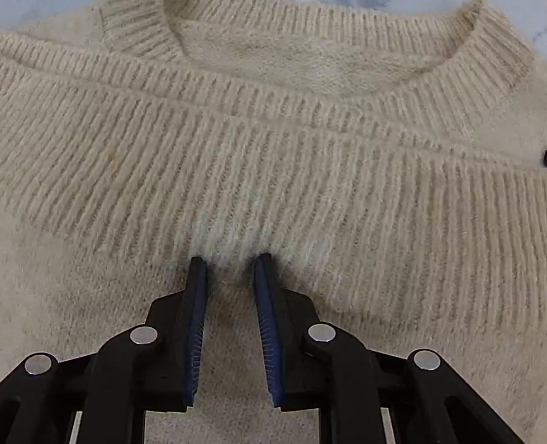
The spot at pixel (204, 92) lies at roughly 4.7 inches from the camera.
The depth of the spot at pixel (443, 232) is 4.2 inches.
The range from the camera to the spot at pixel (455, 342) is 4.0 inches.
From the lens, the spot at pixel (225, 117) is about 4.6 inches away.
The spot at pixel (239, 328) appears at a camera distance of 4.3 inches.
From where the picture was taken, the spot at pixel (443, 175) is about 4.3 inches away.
